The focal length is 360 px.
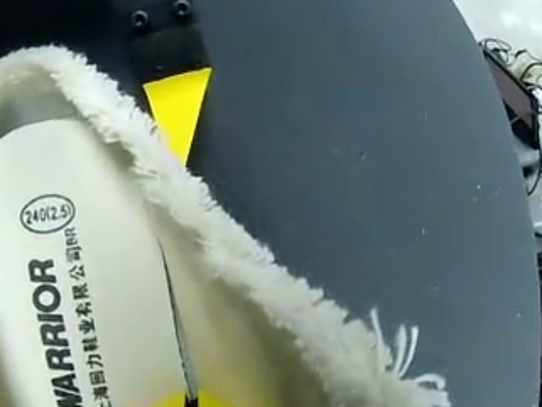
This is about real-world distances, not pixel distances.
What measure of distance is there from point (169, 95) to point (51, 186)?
0.043 meters

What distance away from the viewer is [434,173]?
0.504 ft

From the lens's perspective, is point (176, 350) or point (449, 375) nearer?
point (176, 350)

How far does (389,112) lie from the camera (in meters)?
0.153

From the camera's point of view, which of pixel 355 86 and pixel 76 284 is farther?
pixel 355 86

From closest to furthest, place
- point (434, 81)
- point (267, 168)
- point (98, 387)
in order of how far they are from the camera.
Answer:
point (98, 387) → point (267, 168) → point (434, 81)

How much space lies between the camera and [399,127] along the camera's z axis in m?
0.153

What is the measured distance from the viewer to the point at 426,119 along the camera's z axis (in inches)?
6.25

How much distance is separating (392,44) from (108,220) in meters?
0.157

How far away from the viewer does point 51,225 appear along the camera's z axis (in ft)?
0.279

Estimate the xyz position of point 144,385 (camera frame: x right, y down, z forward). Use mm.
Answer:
(-34, 51, 86)

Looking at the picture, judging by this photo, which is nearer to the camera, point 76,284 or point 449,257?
point 76,284

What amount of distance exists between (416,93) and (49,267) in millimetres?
169

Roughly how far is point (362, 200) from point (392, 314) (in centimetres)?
4.8

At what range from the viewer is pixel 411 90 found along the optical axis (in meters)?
0.160

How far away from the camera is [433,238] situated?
5.78 inches

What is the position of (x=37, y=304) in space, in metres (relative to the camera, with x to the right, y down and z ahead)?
(-0.063, 0.026, 0.080)

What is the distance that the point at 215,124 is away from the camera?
0.436 feet

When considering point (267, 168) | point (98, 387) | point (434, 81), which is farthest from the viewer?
point (434, 81)

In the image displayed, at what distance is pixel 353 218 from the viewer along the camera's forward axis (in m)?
0.139

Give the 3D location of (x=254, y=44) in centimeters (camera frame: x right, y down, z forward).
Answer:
(-0.4, -6.9, 14.4)

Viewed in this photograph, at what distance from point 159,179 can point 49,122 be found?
1.64 inches

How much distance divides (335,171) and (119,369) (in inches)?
4.13
